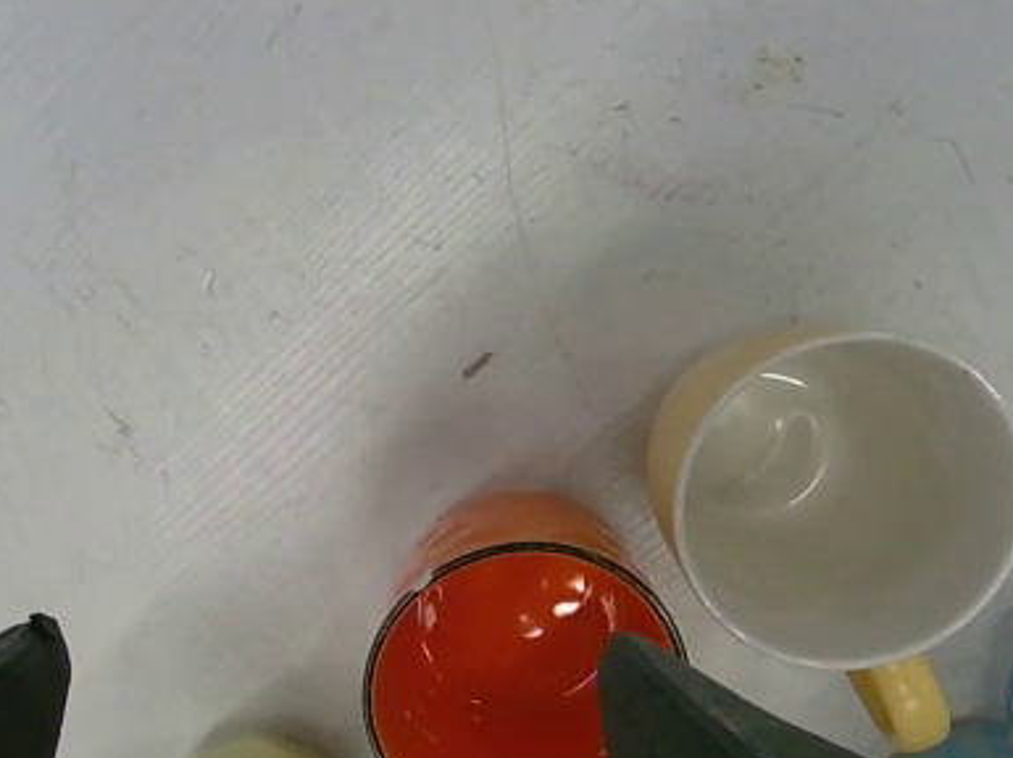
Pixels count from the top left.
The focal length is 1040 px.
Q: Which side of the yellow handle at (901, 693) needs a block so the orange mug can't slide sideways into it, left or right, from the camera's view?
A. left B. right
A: A.
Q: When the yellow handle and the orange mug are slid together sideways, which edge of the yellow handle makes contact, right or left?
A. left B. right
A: A.
